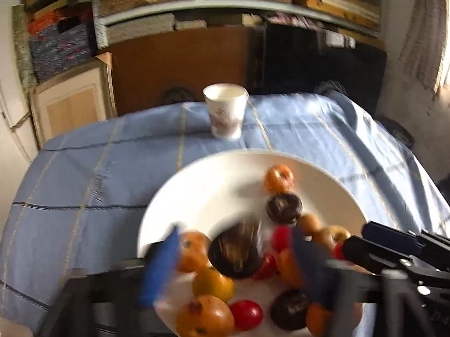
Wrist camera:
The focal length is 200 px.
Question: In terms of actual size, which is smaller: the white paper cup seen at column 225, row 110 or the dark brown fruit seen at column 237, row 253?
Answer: dark brown fruit

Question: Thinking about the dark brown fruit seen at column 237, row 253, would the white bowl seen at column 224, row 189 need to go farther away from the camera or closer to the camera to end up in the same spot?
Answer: closer

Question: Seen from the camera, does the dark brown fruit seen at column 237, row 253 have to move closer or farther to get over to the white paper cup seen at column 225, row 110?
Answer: farther

